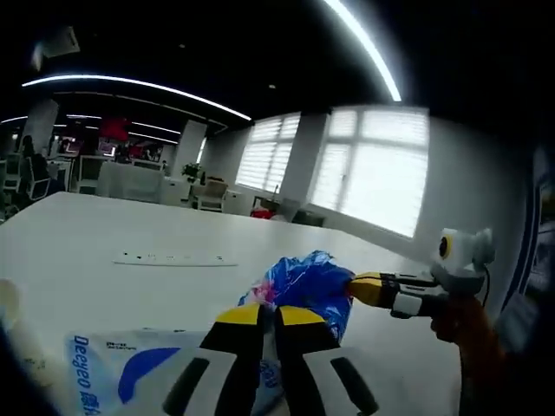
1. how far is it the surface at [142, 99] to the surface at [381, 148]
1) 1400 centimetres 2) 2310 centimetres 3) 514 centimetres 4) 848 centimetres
3) 514 centimetres
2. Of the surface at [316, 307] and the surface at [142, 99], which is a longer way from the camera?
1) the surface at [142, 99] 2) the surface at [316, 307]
1) the surface at [142, 99]
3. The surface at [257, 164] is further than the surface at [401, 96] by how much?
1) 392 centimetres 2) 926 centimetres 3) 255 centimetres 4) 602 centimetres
3) 255 centimetres
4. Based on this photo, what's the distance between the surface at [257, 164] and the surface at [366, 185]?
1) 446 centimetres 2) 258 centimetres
2) 258 centimetres
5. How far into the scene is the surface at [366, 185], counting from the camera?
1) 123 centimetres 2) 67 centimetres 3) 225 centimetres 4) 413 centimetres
3) 225 centimetres
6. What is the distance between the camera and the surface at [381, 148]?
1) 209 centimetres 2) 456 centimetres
1) 209 centimetres
